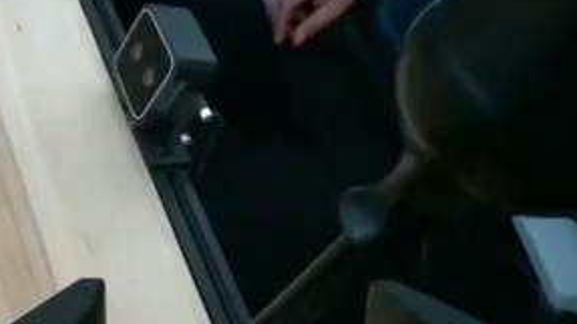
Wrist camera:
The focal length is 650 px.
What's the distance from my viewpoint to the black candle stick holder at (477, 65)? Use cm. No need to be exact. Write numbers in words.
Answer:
seven centimetres
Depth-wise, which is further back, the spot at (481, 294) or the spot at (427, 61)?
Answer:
the spot at (481, 294)
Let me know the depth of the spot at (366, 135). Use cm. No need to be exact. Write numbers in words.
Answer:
seventy-three centimetres
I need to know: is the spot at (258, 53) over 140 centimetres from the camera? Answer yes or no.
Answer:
no
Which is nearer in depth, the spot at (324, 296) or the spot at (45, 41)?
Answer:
the spot at (324, 296)
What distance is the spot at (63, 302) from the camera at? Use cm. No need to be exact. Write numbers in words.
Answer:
nine centimetres
